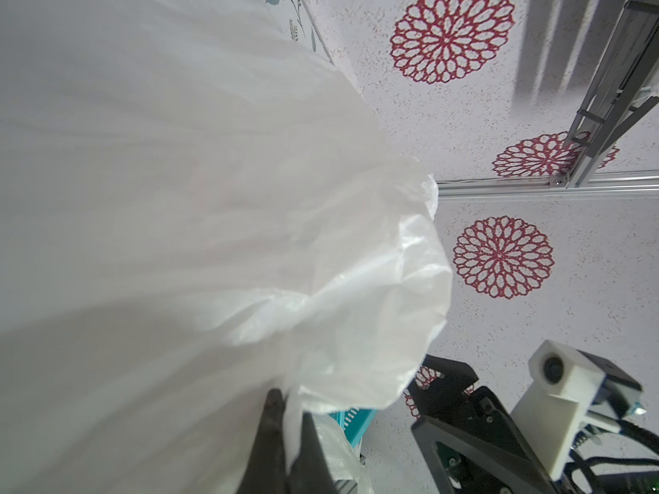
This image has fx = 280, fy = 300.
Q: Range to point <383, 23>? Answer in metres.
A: 0.452
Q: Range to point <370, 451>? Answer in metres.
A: 0.791
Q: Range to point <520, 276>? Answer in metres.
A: 0.775
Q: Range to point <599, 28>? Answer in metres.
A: 0.439
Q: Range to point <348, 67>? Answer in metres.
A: 0.528
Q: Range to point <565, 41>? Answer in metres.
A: 0.460
